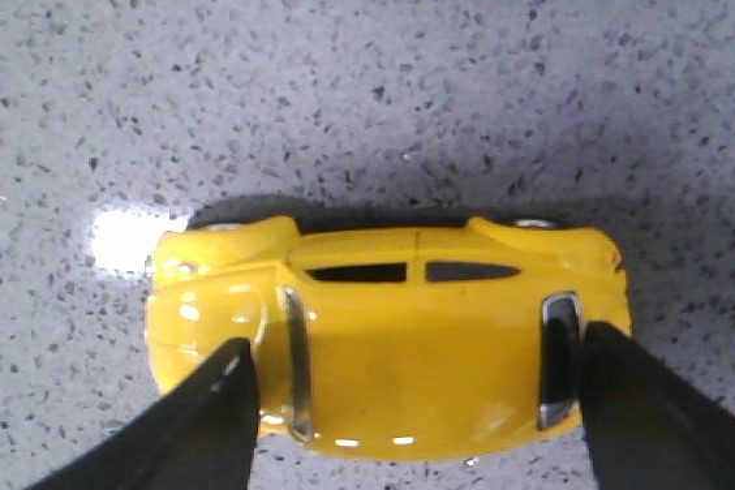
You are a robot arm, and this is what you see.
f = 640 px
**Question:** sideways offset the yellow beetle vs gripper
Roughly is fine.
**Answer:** Left by 4 mm.

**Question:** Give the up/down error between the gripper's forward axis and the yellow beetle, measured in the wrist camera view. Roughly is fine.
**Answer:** Up by 6 mm.

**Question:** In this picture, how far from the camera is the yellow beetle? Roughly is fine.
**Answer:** About 117 mm.

